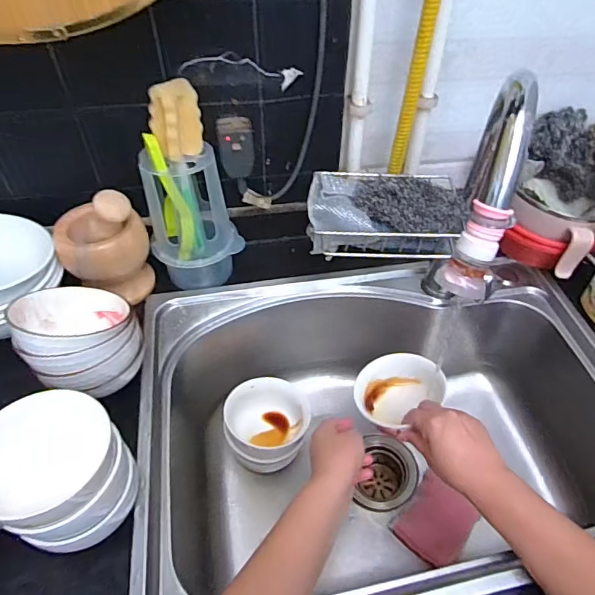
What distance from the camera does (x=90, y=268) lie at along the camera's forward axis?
57.1 centimetres

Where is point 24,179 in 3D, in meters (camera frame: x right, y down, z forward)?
(-0.344, -0.150, 0.619)

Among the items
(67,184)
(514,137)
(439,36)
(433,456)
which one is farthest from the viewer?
(67,184)

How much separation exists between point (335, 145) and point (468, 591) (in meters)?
0.55

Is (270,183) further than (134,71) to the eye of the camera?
Yes

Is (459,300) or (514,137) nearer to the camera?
(514,137)

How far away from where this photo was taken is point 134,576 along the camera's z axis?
42.2 cm

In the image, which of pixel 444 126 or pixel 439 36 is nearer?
pixel 439 36

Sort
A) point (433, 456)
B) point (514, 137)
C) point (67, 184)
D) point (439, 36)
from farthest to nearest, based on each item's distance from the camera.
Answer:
point (67, 184) → point (439, 36) → point (433, 456) → point (514, 137)

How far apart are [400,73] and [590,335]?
0.42 m

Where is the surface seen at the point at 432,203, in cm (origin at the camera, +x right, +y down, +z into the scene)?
(15.7, -10.8, 52.8)

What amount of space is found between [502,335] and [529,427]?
145 mm

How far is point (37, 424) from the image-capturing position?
430 millimetres

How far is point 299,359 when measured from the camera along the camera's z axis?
2.419 ft

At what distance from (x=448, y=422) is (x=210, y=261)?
0.36 m

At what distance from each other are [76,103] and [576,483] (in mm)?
804

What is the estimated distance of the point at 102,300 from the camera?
0.55 m

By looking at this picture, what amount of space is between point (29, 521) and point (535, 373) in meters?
0.63

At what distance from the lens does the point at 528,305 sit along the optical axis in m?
0.65

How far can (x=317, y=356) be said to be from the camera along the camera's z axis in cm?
74.6

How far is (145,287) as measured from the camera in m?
0.66

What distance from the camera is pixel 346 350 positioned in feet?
2.47

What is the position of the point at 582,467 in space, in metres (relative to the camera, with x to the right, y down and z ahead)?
(0.383, 0.228, 0.603)
